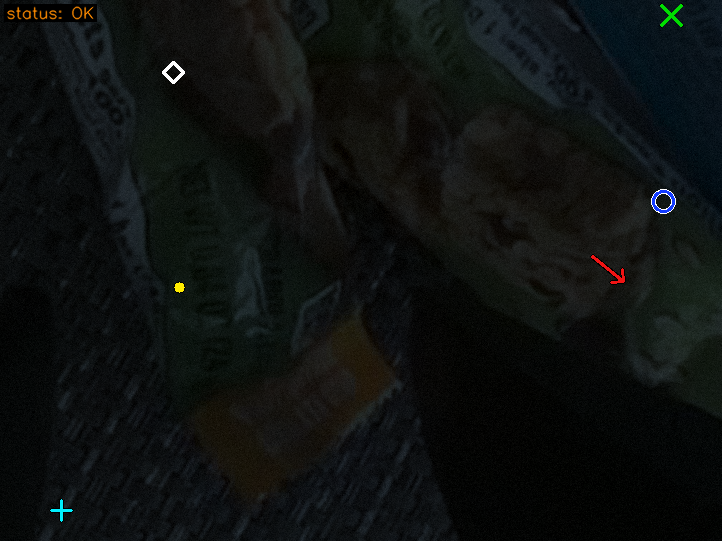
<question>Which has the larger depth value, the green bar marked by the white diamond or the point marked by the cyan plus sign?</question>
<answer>The point marked by the cyan plus sign is further.</answer>
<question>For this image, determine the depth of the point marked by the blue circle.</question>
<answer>Approximately 115 mm.</answer>
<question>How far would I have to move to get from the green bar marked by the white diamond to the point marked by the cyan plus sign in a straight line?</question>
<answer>I get 57 mm.</answer>
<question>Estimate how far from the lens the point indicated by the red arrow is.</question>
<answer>It's roughly 115 mm from the lens.</answer>
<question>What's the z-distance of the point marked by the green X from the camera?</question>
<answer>Close to 109 mm.</answer>
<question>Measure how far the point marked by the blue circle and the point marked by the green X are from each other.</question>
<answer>Somewhere around 21 mm.</answer>
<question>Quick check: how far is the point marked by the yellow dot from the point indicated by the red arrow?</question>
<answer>The distance is about 53 mm.</answer>
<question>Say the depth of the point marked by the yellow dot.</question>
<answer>Its depth is about 90 mm.</answer>
